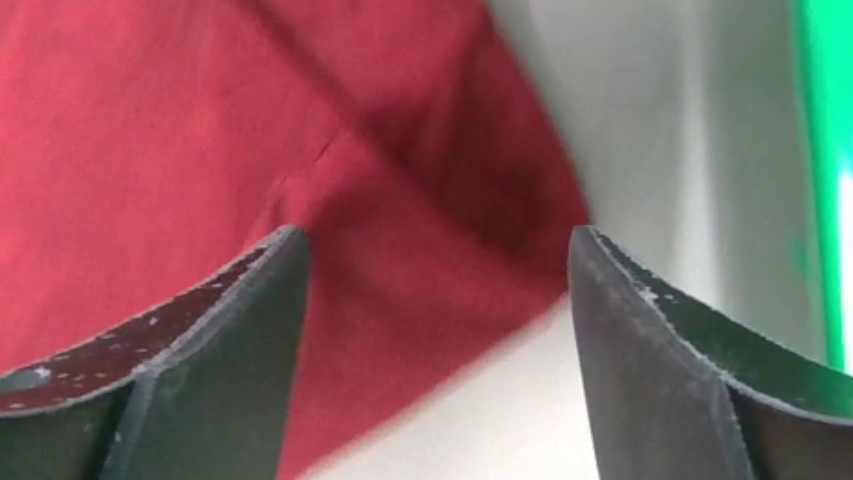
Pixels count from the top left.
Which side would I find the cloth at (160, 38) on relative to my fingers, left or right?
Relative to the gripper, the cloth at (160, 38) is on the left.
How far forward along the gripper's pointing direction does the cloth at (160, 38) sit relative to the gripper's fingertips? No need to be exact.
The forward distance from the fingertips along the gripper's pointing direction to the cloth at (160, 38) is 63 millimeters.
